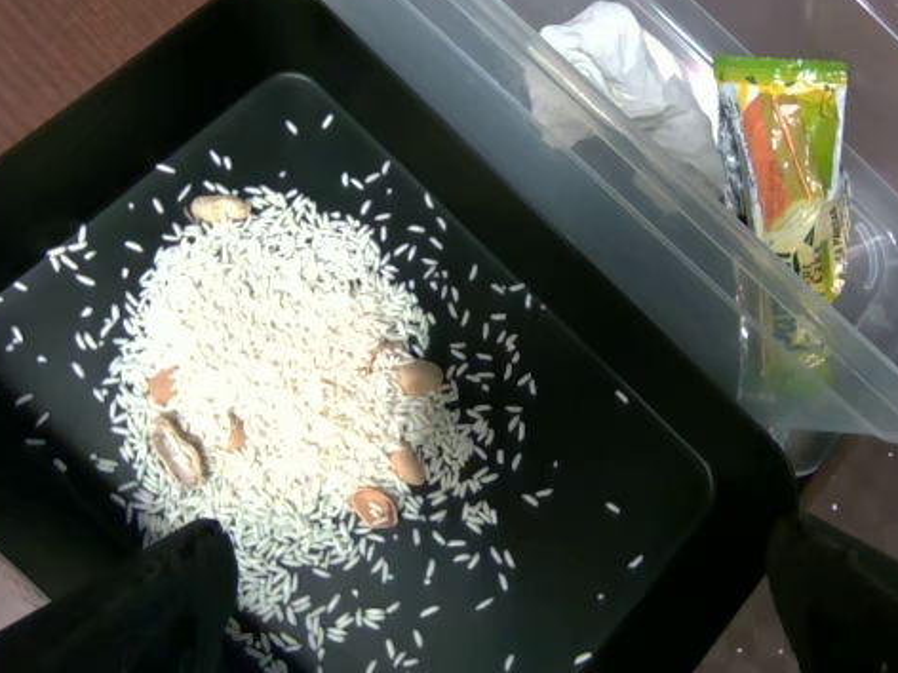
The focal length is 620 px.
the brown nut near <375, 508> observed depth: 224 millimeters
